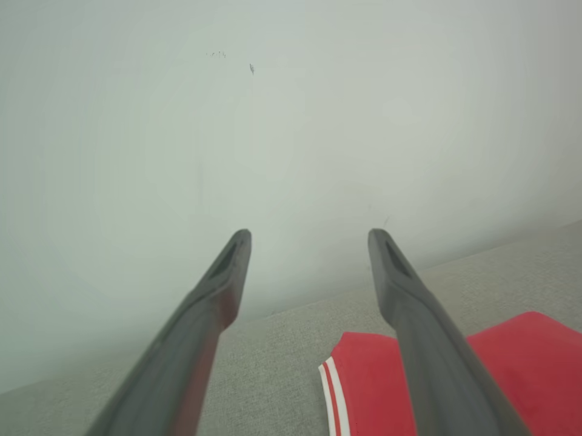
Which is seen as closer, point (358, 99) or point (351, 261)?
point (358, 99)

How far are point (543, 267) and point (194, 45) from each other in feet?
1.789

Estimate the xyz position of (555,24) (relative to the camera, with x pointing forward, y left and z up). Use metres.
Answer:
(0.374, -0.370, 0.272)

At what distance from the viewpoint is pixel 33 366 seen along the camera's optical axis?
446mm

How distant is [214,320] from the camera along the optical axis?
80mm

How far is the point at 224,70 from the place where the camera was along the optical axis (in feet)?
1.073

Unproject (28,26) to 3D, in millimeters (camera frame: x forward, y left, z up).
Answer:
(277, 255, 186)

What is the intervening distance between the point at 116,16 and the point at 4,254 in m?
0.316

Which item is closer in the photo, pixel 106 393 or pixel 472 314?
pixel 106 393

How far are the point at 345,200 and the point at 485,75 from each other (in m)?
0.261

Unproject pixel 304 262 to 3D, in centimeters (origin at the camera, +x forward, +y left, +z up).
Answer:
(46.7, -2.0, -7.1)

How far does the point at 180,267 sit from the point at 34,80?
26.9 centimetres

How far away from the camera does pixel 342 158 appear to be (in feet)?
1.314

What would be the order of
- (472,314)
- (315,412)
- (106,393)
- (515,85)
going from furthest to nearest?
(515,85)
(472,314)
(106,393)
(315,412)

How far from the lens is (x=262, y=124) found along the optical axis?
360mm

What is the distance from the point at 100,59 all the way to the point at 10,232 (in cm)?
23.7

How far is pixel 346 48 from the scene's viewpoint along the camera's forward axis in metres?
0.340

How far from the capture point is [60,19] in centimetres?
27.9

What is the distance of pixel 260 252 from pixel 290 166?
0.137 metres

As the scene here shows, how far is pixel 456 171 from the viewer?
45.2 centimetres

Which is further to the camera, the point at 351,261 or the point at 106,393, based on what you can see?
the point at 351,261

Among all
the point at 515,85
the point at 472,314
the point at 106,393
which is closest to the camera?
the point at 106,393

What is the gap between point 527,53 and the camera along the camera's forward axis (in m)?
0.386
